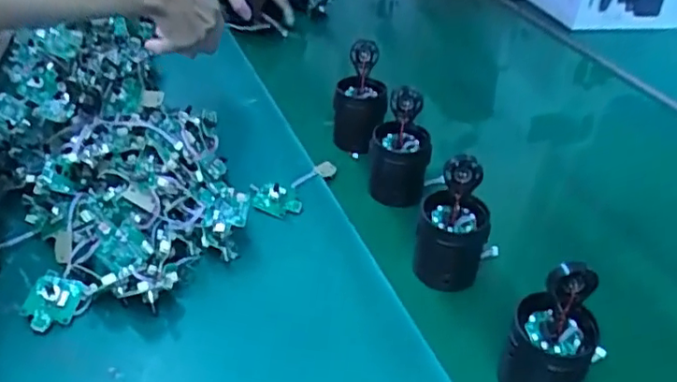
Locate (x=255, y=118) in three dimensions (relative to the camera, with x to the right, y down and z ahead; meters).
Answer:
(-0.090, -0.079, 0.650)

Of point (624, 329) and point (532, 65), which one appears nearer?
point (532, 65)

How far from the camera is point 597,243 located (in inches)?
64.52

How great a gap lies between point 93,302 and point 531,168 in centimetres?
118.3

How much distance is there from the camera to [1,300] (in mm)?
453

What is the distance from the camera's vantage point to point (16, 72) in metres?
0.658

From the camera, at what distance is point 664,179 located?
1419mm

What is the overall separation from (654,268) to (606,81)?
2.350 feet

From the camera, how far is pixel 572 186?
1.496 metres

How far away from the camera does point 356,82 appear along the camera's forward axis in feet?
2.102

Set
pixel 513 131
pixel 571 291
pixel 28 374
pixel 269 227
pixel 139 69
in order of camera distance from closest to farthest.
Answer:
pixel 571 291 → pixel 28 374 → pixel 269 227 → pixel 139 69 → pixel 513 131

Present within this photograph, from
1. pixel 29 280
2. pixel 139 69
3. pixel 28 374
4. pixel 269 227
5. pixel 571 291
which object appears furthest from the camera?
pixel 139 69

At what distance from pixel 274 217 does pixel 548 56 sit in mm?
662

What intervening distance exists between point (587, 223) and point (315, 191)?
4.079ft

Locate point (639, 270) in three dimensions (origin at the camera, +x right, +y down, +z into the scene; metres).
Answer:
(0.811, 0.213, 1.611)

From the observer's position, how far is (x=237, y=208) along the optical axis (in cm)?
50.2

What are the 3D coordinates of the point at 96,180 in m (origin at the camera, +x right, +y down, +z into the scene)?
(-0.203, -0.009, 0.502)

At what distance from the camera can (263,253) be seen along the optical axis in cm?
51.3

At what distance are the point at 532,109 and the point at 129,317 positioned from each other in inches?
37.45

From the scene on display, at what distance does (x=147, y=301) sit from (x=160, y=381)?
0.204 feet

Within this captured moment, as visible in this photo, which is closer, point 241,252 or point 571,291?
point 571,291

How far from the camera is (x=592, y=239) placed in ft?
5.379
